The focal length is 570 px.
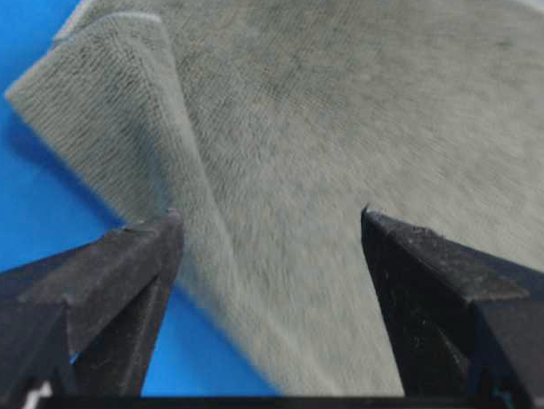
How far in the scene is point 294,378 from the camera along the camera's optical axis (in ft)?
0.704

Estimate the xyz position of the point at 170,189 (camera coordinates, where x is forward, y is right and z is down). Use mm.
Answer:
(215, -39, -6)

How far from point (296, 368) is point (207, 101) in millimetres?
116

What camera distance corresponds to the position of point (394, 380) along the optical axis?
0.719 ft

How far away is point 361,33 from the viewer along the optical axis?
263mm

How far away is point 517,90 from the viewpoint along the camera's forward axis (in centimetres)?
26.6

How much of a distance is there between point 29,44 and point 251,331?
0.151 meters

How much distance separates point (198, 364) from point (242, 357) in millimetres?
17

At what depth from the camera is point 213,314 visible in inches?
8.52

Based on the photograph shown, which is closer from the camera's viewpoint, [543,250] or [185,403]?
[185,403]

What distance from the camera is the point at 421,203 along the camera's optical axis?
242 mm

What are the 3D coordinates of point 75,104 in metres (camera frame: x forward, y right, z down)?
(0.202, -0.071, -0.036)

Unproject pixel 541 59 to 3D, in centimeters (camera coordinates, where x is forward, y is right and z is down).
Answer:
(27.4, 13.0, -7.0)

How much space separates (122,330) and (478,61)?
21.6 cm

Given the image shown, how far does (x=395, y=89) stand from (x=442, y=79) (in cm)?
2.4

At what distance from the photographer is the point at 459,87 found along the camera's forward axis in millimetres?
262

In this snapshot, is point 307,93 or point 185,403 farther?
point 307,93

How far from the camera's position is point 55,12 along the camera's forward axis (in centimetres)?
24.3

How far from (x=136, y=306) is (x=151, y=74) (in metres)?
0.102

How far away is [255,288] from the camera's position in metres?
0.222

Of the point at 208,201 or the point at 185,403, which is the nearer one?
the point at 185,403
